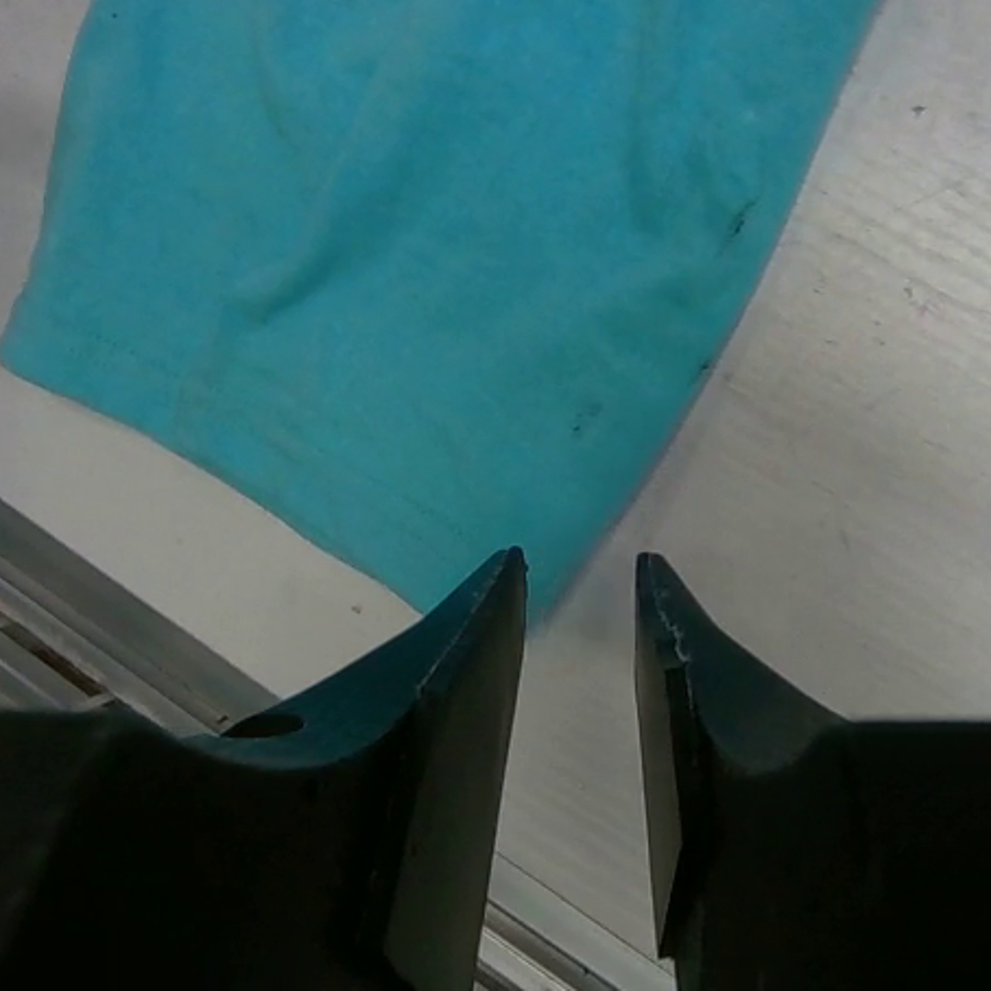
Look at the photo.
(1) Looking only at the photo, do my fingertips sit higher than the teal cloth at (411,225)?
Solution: No.
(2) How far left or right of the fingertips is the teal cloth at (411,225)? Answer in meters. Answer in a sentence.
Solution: The TCP must translate sideways to align with the teal cloth at (411,225), by 0.041 m to the left.
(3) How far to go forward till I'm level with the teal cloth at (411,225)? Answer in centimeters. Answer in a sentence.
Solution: Ignoring sideways offset, the teal cloth at (411,225) is ahead of the fingertips along the gripper's axis by 8.6 cm.
